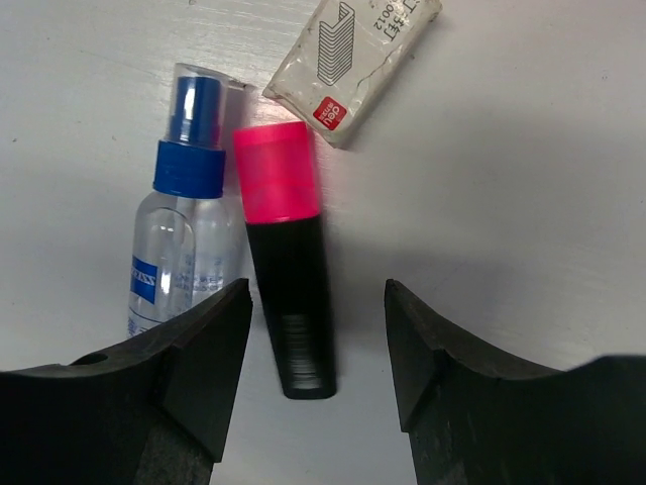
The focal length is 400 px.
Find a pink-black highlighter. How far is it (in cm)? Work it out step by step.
Pixel: (287, 264)
Edges: (271, 121), (308, 399)
Size in the image = √((308 − 271)² + (399 − 121)²) = 280 px
Real size ≈ 10.2 cm
Depth = focal length × real size / size in the image = 400 × 10.2 / 280 = 14.6 cm
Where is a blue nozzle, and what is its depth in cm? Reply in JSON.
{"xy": [182, 243], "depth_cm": 13.0}
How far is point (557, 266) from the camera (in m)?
0.143
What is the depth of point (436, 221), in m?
0.144
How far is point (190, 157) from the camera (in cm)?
12.6
